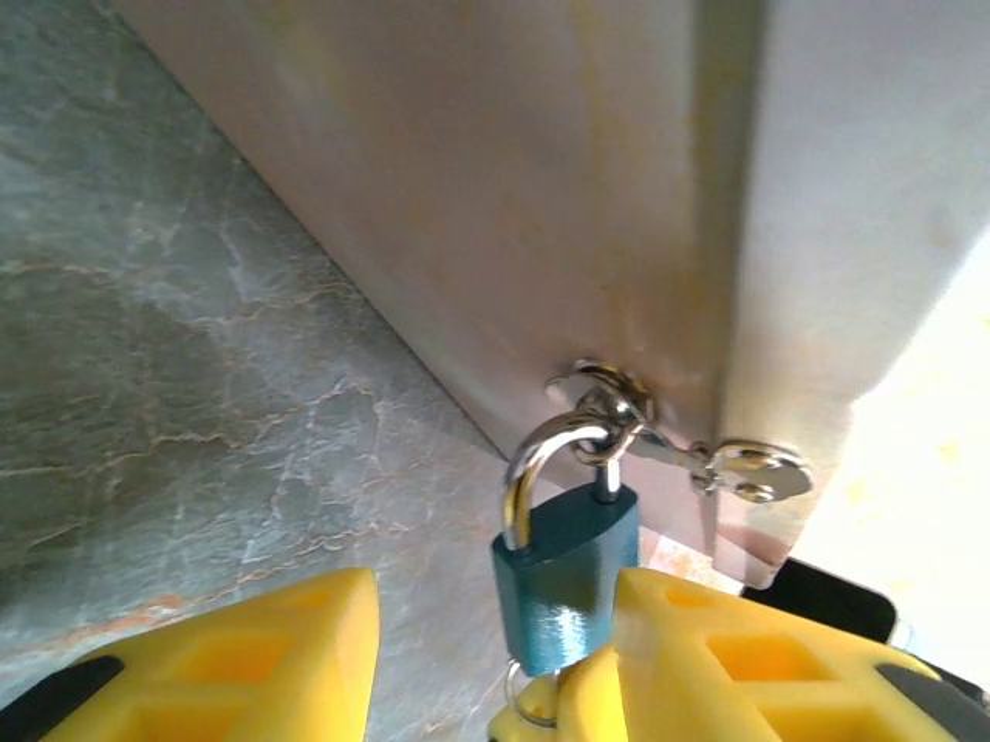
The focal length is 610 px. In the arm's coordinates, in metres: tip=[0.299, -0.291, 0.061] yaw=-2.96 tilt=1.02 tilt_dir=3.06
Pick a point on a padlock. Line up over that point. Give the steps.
Padlock: at (559, 555)
Spot straight below the gripper: (277, 472)
Error right in the image ≈ 0.003 m
Error up in the image ≈ 0.012 m (as if seen from straight overhead; perspective puts the point's pixel below the landing spot)
Image right, in the arm's axes = (cos(yaw), sin(yaw)) = (cos(-2.96), sin(-2.96)) = (-0.984, -0.181)
Image up, in the arm's axes = (-sin(yaw), cos(yaw)) = (0.181, -0.984)
Move = error right * image right + error up * image up = 0.003 * (-0.984, -0.181) + 0.012 * (0.181, -0.984) = (-0.001, -0.012) m
New position = tip + move = (0.299, -0.291) + (-0.001, -0.012) = (0.298, -0.303) m
Distance to move = sqrt((-0.001)^2 + (-0.012)^2) = 0.012 m
Lined up before the move (within 0.02 m)? 0.012 < 0.02, so yes
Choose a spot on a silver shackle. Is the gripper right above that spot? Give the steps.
Silver shackle: at (568, 428)
Spot straight below the gripper: (277, 472)
Error right in the image ≈ 0.010 m
Error up in the image ≈ 0.030 m
Image right, in the arm's axes = (cos(yaw), sin(yaw)) = (cos(-2.96), sin(-2.96)) = (-0.984, -0.181)
Image up, in the arm's axes = (-sin(yaw), cos(yaw)) = (0.181, -0.984)
Move = error right * image right + error up * image up = 0.010 * (-0.984, -0.181) + 0.030 * (0.181, -0.984) = (-0.004, -0.031) m
New position = tip + move = (0.299, -0.291) + (-0.004, -0.031) = (0.295, -0.322) m
Distance to move = sqrt((-0.004)^2 + (-0.031)^2) = 0.031 m
Lined up (within 0.02 m)? 0.031 >= 0.02, so no
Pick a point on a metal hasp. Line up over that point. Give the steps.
Metal hasp: at (761, 472)
Spot straight below the gripper: (277, 472)
Error right in the image ≈ 0.017 m
Error up in the image ≈ 0.028 m
Image right, in the arm's axes = (cos(yaw), sin(yaw)) = (cos(-2.96), sin(-2.96)) = (-0.984, -0.181)
Image up, in the arm's axes = (-sin(yaw), cos(yaw)) = (0.181, -0.984)
Move = error right * image right + error up * image up = 0.017 * (-0.984, -0.181) + 0.028 * (0.181, -0.984) = (-0.012, -0.031) m
New position = tip + move = (0.299, -0.291) + (-0.012, -0.031) = (0.287, -0.322) m
Distance to move = sqrt((-0.012)^2 + (-0.031)^2) = 0.033 m
Lined up before the move (within 0.02 m)? 0.033 >= 0.02, so no
